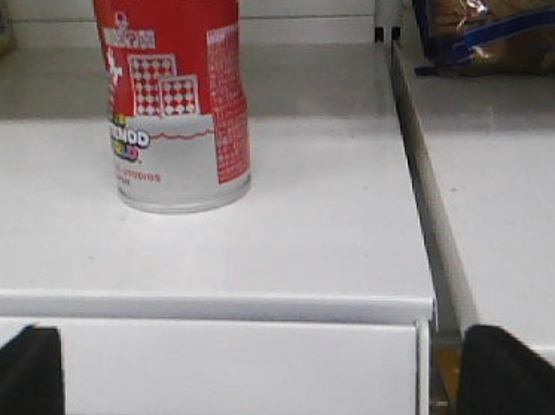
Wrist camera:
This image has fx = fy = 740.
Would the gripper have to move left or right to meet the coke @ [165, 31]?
left
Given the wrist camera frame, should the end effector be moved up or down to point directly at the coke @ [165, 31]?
up
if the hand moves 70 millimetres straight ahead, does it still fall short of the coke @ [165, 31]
yep
